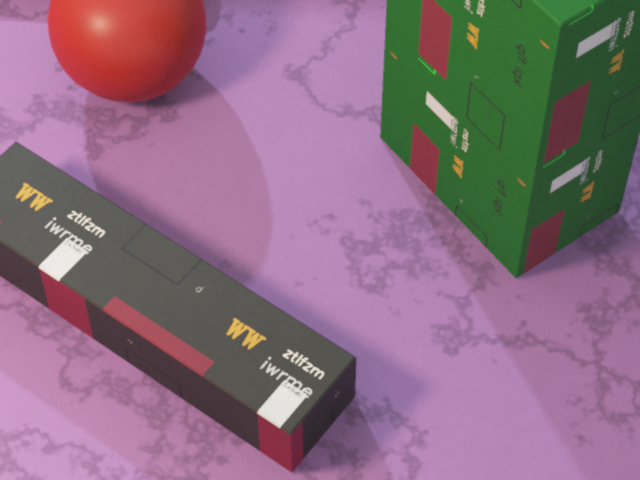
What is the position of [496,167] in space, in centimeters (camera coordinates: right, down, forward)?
(7.6, -3.1, 71.5)

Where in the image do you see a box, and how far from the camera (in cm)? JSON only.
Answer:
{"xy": [169, 311], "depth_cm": 70.5}

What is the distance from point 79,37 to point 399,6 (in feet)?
0.51

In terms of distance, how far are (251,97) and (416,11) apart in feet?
0.45

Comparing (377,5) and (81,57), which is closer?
(81,57)

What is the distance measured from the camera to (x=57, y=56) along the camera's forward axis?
2.582 ft

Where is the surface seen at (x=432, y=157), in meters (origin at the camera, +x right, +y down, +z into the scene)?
(0.052, -0.038, 0.764)

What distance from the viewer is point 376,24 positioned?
2.770 feet

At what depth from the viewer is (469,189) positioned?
2.456 ft

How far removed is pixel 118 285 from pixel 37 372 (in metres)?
0.06

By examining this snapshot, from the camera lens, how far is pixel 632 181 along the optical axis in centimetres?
78.8

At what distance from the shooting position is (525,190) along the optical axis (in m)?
0.70

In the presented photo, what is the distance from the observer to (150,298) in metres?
0.71

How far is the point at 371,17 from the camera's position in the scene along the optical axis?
2.779ft

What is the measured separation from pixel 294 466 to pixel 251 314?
67 mm

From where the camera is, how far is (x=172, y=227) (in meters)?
0.77

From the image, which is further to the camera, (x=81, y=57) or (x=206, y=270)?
(x=81, y=57)
